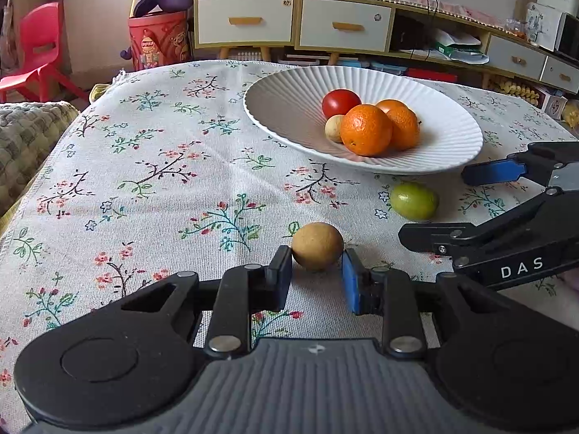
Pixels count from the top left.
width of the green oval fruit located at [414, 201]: 0.034m
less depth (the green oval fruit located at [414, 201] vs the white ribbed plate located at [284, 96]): The green oval fruit
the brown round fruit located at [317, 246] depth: 0.149m
